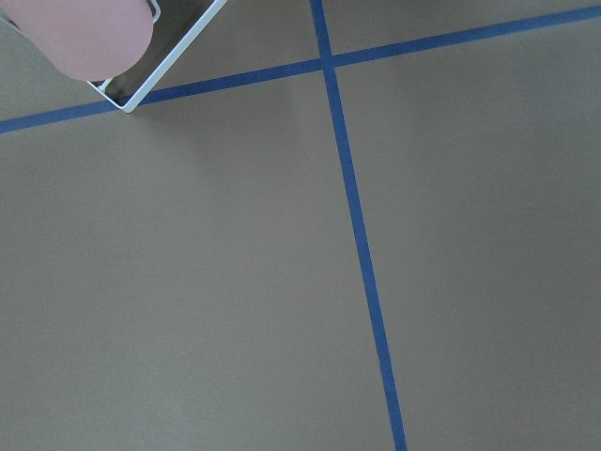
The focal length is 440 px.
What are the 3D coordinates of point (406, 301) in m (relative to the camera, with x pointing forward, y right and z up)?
(0.370, 0.089, -0.062)

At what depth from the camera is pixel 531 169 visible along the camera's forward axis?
36.6 cm

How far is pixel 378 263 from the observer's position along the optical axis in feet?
1.211

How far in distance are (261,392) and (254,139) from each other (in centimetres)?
21.4

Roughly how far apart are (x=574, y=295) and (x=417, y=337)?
0.137 metres

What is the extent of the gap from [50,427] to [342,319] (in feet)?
0.880

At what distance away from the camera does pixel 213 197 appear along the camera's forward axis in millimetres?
369

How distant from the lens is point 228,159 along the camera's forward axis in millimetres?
368

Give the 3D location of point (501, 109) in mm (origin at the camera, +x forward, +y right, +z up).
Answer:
(365, 168, 99)

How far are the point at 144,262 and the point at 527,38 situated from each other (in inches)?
14.66

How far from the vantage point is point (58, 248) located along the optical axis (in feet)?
1.216

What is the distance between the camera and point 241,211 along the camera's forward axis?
36.9 cm

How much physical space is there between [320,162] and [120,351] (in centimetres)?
23.4

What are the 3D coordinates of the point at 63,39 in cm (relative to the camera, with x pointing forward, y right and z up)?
(26.4, -14.4, 11.4)

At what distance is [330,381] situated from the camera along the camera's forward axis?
37.1 cm

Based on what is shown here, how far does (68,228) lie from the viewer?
37.0cm

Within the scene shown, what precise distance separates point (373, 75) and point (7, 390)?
412 mm

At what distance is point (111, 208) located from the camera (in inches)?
14.55
